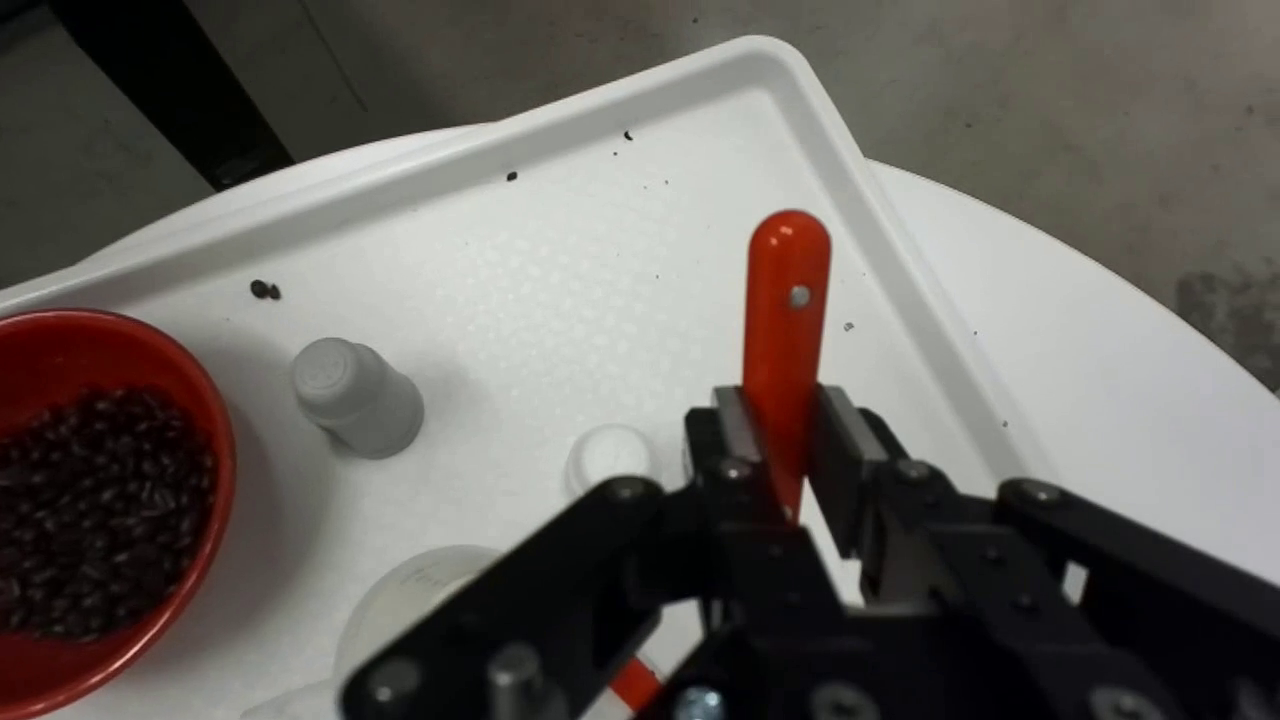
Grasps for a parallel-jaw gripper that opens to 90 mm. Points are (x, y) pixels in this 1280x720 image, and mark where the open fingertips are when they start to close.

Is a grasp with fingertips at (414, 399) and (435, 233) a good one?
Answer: No

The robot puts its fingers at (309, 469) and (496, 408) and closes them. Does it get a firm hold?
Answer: No

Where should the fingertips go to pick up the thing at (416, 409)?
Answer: [[309, 453], [406, 348]]

